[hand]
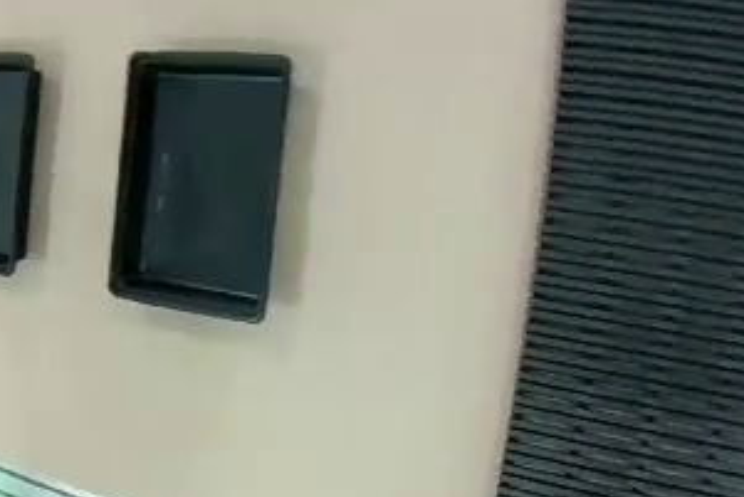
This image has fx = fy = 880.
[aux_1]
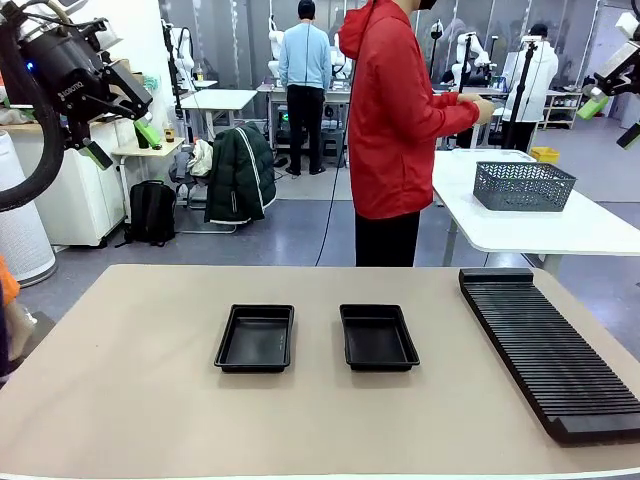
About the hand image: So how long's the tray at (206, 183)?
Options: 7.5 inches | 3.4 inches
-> 7.5 inches
